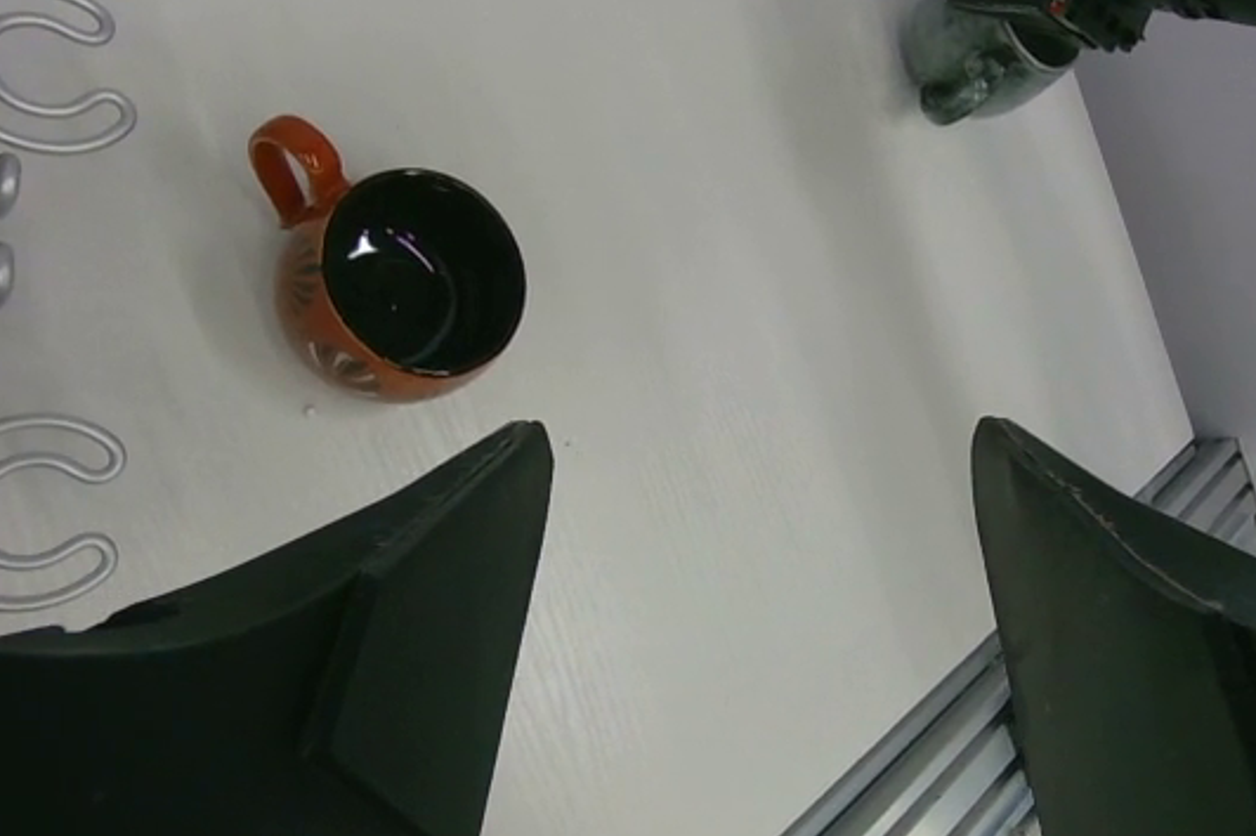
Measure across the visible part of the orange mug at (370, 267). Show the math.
Actual size: about 7.6 cm
Opposite edges: (328, 378), (409, 168)
Apparent size = sqrt((409 - 328)^2 + (378 - 168)^2) = 225 px
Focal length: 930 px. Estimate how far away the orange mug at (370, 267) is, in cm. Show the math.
Depth = focal length * actual size / apparent size = 930 * 7.6 / 225 = 31.4 cm
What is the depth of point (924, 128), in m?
0.61
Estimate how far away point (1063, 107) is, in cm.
73.5
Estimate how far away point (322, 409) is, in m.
0.34
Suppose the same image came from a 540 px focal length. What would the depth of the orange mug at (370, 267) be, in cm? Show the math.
Depth = focal length * actual size / apparent size = 540 * 7.6 / 225 = 18.2 cm
